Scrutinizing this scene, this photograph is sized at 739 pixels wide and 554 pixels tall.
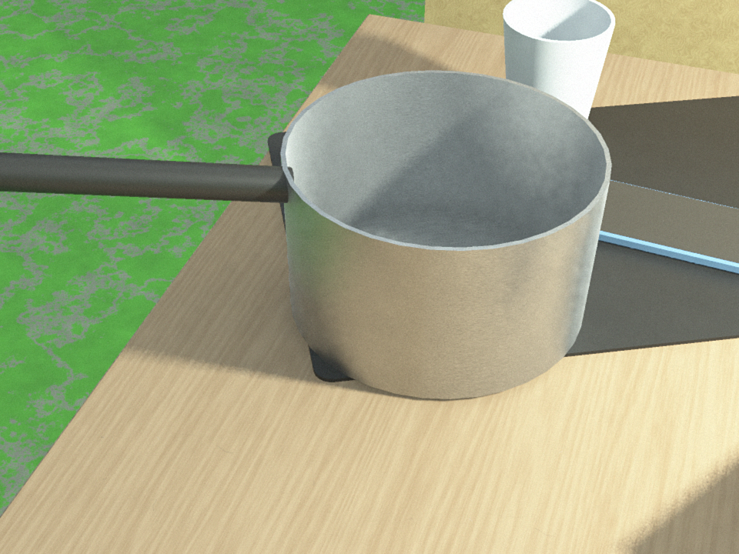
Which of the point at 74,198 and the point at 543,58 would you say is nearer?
the point at 543,58

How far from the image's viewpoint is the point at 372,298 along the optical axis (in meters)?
0.700

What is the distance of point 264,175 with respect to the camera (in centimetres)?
71.8

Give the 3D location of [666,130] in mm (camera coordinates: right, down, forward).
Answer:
(239, -118, 983)

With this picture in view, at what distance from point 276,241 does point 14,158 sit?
23.1cm

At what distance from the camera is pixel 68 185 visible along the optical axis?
27.03 inches

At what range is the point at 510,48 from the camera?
35.77 inches

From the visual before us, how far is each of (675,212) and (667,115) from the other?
151mm

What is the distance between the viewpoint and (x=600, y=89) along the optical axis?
40.89 inches

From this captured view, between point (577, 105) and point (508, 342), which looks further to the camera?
point (577, 105)

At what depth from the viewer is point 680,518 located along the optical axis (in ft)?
2.204

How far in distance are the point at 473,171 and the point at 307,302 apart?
18.1cm

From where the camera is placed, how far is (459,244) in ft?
2.800

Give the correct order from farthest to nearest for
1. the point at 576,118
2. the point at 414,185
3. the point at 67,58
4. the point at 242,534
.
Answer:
the point at 67,58 > the point at 414,185 > the point at 576,118 > the point at 242,534

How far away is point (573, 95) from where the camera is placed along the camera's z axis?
913 mm

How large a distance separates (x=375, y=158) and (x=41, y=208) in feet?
4.323

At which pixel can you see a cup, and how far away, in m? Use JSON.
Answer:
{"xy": [553, 58], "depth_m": 0.888}

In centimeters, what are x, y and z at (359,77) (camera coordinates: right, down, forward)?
(-0.8, -17.2, 104.9)
